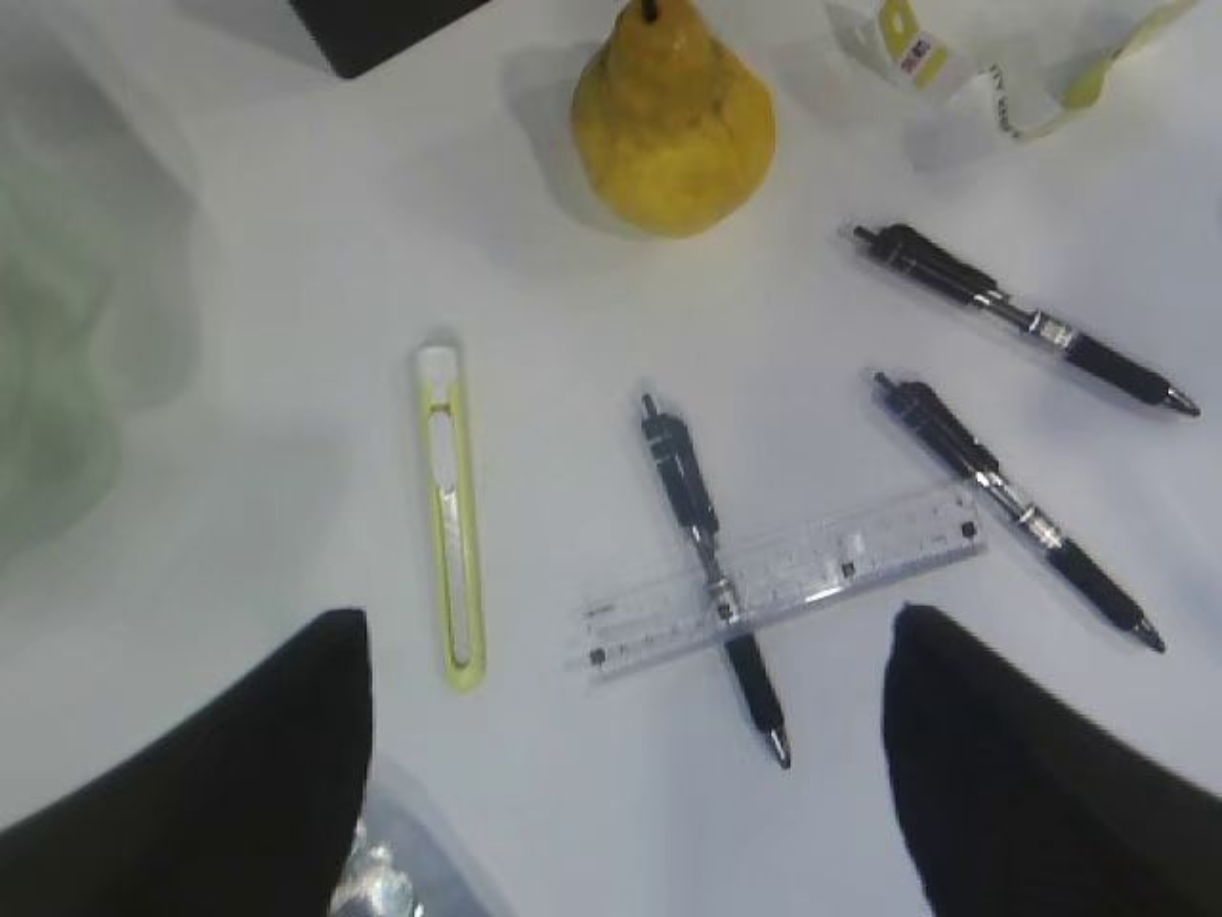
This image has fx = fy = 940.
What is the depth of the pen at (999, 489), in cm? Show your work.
Actual size ≈ 14.7 cm
Opposite edges: (885, 375), (1162, 652)
Size in pixels = √((1162 − 885)² + (652 − 375)²) = 392 px
Depth = focal length × actual size / size in pixels = 940 × 14.7 / 392 = 35.2 cm
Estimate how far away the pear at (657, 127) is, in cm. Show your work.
Actual size ≈ 6.4 cm
Opposite edges: (592, 185), (737, 58)
Size in pixels = √((737 − 592)² + (185 − 58)²) = 193 px
Depth = focal length × actual size / size in pixels = 940 × 6.4 / 193 = 31.2 cm
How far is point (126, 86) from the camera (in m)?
0.36
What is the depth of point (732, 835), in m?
0.36
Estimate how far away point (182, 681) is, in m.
0.36
